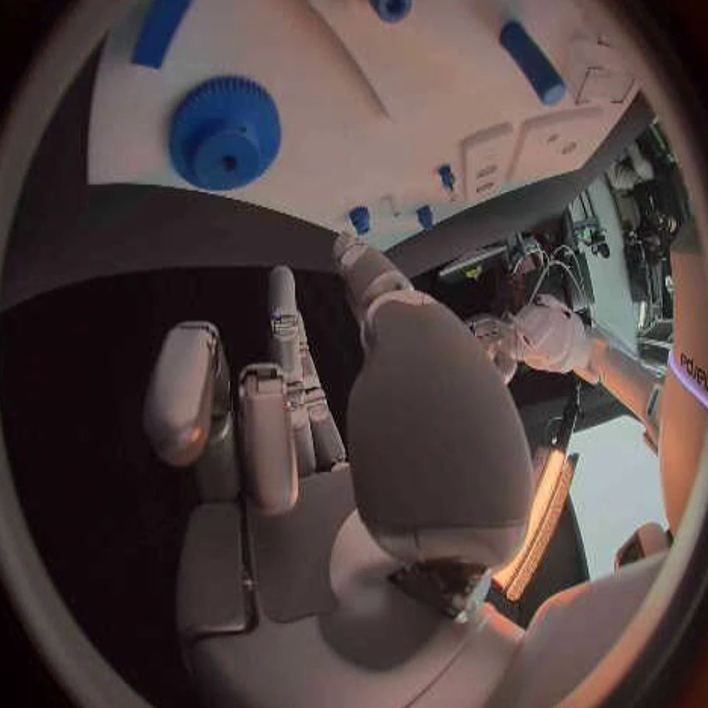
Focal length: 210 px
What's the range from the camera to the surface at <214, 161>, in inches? approx. 2.7 inches
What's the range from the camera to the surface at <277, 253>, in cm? approx. 24.1 centimetres
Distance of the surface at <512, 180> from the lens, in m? approx. 0.194 metres
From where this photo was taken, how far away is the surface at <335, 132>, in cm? approx. 10.3 centimetres
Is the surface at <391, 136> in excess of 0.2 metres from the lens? no
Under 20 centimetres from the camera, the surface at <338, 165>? yes
